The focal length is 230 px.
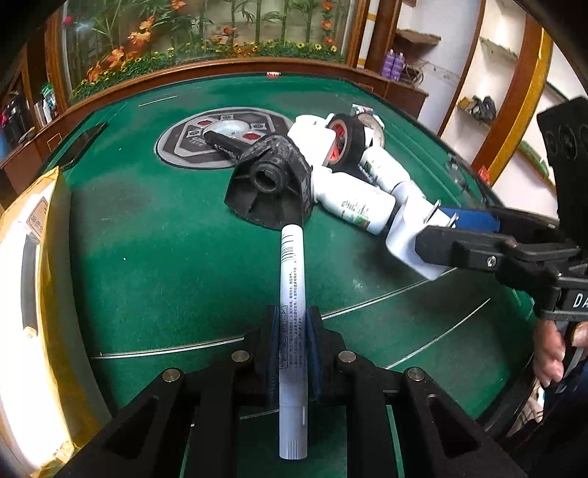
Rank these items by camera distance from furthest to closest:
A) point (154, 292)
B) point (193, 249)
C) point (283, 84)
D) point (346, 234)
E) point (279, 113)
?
point (283, 84)
point (279, 113)
point (346, 234)
point (193, 249)
point (154, 292)

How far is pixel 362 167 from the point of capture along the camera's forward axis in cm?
20.9

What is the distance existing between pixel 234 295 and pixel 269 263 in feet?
0.105

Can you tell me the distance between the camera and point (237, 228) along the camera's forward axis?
16.6cm

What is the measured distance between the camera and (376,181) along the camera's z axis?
7.81 inches

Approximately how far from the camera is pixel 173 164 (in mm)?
209

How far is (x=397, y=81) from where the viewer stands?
1017 millimetres

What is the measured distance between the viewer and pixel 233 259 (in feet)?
0.494

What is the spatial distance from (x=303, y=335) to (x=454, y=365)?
11.9cm

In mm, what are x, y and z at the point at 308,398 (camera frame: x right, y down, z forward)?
(10, 79, 104)

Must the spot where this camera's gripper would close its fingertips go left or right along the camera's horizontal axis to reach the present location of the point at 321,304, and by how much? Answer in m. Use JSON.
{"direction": "right", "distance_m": 0.020}

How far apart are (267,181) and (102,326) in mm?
153

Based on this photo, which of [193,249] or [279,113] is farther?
[279,113]

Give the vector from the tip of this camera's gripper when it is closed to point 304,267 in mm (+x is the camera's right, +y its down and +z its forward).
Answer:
(10, -25, 22)

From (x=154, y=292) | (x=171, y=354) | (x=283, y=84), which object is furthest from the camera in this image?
(x=283, y=84)

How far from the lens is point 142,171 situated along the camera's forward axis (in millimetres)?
200

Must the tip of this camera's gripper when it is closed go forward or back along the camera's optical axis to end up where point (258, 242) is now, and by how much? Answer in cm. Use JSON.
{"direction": "forward", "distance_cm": 3.0}

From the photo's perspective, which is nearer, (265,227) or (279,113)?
(265,227)

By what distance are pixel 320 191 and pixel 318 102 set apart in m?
0.327

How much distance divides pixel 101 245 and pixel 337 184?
20.2 cm

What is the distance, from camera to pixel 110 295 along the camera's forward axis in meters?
0.121

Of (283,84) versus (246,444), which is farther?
(283,84)

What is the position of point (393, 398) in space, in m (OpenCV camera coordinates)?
(0.037, 0.052, 0.063)

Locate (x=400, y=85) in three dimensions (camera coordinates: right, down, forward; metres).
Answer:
(0.702, -1.080, 1.021)

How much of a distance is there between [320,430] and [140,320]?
0.411ft

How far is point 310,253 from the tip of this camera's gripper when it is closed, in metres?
0.048

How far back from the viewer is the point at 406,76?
1.016 metres
